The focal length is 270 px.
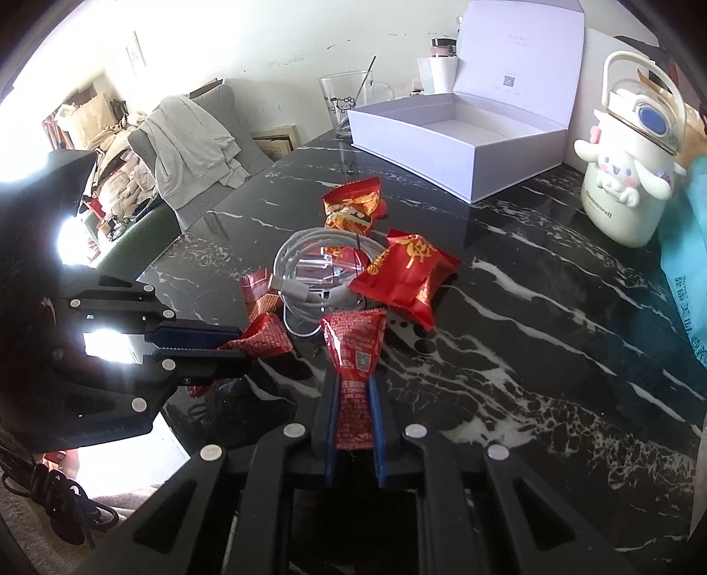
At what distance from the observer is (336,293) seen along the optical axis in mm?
152

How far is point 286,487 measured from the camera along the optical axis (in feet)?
0.197

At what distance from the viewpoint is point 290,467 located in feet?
0.222

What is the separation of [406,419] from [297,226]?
0.670ft

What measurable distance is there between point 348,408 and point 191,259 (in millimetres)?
236

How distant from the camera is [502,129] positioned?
1.027 ft

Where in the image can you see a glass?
(345, 102)

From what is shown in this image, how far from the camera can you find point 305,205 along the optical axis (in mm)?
264

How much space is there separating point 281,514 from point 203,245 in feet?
0.924

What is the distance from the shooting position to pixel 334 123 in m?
0.372

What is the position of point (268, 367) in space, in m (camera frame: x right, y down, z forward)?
(-0.051, 0.038, 0.159)

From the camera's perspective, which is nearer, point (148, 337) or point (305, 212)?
point (148, 337)

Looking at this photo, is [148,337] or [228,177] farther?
[228,177]

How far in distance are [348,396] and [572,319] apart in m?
0.154

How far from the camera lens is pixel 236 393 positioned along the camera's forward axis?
0.151 metres

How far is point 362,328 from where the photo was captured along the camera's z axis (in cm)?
13.7

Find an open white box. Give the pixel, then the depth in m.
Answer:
(460, 133), 0.332 m

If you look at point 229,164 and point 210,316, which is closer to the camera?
point 210,316

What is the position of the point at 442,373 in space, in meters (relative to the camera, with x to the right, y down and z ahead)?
(0.049, 0.037, 0.138)

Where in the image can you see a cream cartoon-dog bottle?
(628,186)
